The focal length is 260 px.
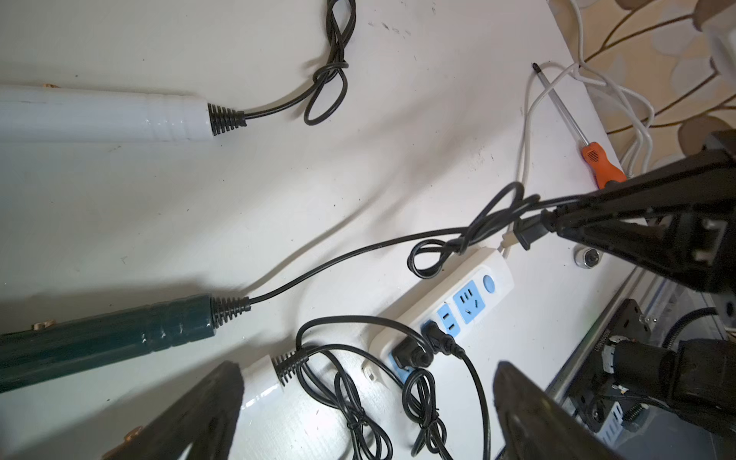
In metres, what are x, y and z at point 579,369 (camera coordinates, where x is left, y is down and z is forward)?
(-0.307, 0.190, 0.369)

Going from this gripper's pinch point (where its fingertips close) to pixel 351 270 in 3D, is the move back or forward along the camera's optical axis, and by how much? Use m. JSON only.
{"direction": "forward", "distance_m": 0.172}

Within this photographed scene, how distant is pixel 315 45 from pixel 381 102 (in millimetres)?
90

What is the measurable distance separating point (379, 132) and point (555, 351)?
36.9 centimetres

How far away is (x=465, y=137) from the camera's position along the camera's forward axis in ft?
1.112

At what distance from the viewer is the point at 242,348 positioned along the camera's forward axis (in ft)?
0.744

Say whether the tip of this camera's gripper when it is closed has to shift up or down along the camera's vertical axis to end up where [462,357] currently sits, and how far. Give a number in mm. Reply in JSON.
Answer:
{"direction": "down", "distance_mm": 51}

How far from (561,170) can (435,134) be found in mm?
230

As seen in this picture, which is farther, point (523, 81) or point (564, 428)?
point (523, 81)

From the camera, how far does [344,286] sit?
0.861 ft

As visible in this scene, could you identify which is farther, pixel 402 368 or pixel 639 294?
pixel 639 294

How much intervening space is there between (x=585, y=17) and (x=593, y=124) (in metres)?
0.184

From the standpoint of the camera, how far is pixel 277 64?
262 mm

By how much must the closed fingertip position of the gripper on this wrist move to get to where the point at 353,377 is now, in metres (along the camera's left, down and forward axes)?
(0.013, 0.089, 0.162)

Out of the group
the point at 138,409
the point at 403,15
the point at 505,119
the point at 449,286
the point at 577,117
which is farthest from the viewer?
the point at 577,117

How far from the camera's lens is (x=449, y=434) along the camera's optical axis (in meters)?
0.290

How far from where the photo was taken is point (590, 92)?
451 mm

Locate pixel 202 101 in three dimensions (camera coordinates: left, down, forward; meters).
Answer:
(0.134, -0.098, 0.210)

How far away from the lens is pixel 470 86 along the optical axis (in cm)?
35.1

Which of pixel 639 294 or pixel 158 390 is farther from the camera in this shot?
pixel 639 294

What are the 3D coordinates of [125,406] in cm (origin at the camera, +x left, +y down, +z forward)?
(18.4, 12.8, 19.6)

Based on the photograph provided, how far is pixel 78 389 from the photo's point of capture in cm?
18.8

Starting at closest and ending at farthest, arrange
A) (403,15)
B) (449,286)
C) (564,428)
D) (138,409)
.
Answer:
(564,428) → (138,409) → (449,286) → (403,15)

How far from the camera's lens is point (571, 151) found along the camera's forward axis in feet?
1.352

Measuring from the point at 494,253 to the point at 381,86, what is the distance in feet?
0.741

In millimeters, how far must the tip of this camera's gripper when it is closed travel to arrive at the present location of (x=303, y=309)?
165

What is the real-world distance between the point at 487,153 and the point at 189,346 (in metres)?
0.389
